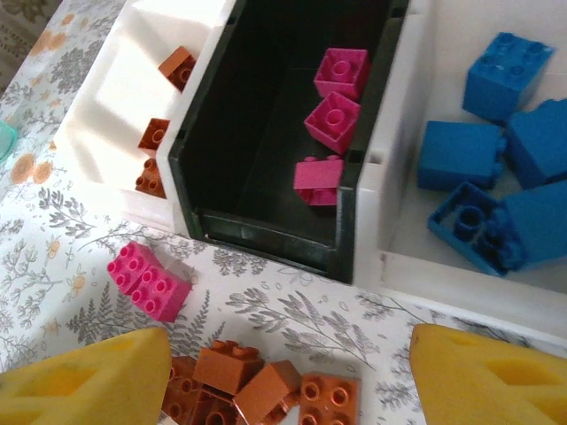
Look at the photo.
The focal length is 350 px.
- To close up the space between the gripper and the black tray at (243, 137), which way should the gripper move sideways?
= left
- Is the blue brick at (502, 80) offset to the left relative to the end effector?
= No.
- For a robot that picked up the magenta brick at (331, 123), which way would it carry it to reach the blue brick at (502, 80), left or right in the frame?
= right
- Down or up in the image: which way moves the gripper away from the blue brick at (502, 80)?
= down
